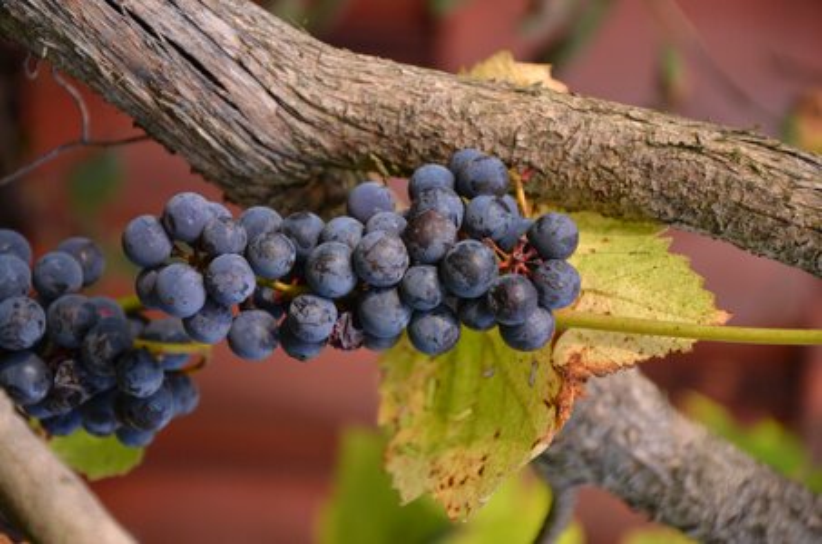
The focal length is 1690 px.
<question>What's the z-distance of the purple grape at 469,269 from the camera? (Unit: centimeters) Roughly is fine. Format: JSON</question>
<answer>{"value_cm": 41}</answer>
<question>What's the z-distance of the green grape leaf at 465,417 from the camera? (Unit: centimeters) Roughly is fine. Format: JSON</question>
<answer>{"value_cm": 49}</answer>
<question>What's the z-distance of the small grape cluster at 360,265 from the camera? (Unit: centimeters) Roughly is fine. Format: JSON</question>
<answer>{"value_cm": 41}</answer>
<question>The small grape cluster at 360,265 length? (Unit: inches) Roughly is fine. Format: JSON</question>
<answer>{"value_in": 4}</answer>
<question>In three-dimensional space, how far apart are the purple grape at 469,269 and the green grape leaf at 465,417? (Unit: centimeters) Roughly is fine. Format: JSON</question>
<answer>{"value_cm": 9}</answer>
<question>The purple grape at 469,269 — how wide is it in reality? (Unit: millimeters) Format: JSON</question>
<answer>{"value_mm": 14}</answer>
